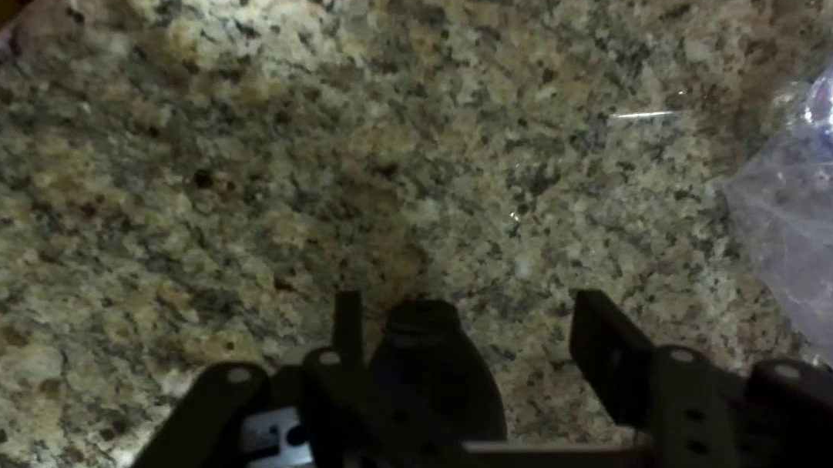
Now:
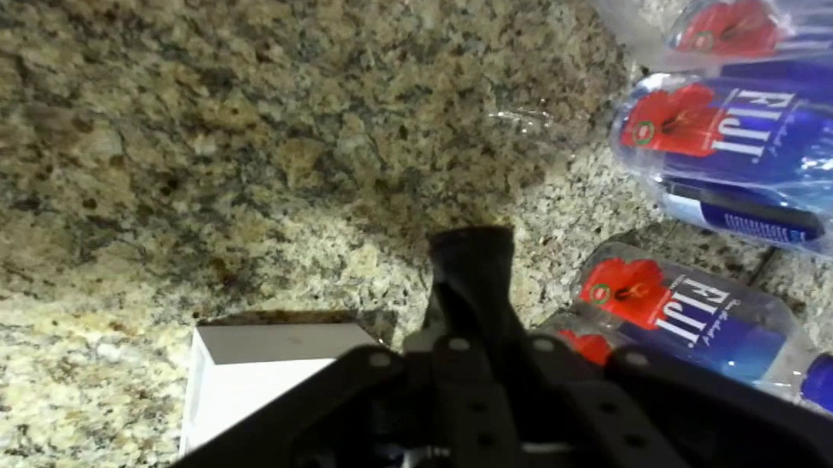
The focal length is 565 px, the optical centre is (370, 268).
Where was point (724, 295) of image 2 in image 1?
out of view
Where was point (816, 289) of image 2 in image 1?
out of view
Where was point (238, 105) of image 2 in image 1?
[235, 339]
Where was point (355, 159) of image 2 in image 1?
hidden
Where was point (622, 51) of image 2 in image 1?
[802, 341]
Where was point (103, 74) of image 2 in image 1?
[60, 277]
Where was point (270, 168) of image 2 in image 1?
hidden
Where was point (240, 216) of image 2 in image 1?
out of view
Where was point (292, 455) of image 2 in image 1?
on the gripper
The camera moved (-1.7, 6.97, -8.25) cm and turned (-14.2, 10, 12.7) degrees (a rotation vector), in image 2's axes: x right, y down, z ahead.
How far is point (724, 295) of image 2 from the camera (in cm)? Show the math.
In image 1: out of view, so can't triangulate
Depth ≈ 35.7 cm
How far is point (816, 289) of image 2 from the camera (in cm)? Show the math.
In image 1: out of view, so can't triangulate
Depth ≈ 65.2 cm
